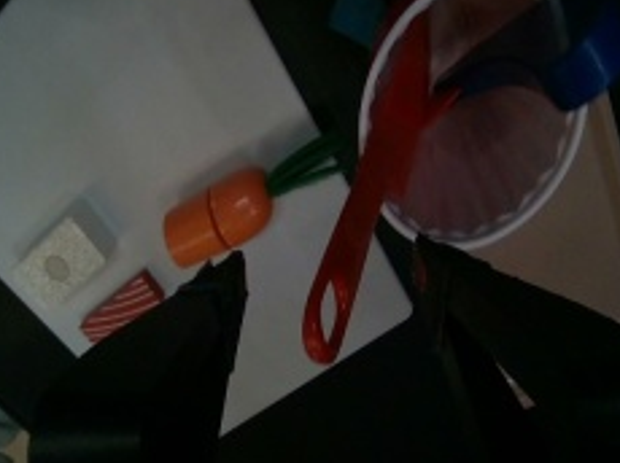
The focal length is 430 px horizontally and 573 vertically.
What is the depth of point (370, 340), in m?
0.386
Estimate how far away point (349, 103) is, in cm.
30.6
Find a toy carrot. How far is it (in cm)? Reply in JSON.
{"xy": [235, 205], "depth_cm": 29.4}
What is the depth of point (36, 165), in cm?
31.6
